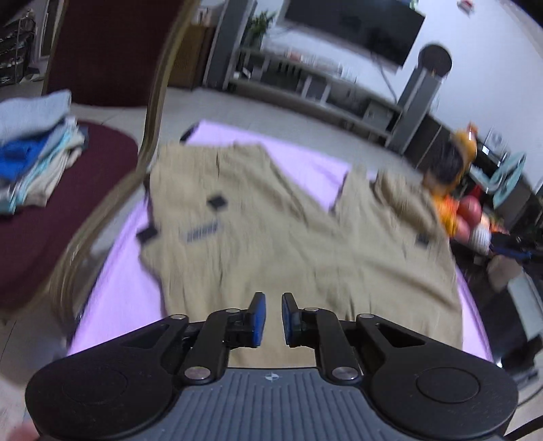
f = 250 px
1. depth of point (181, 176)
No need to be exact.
approximately 381 mm
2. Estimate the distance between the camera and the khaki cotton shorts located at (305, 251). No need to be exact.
approximately 355 mm
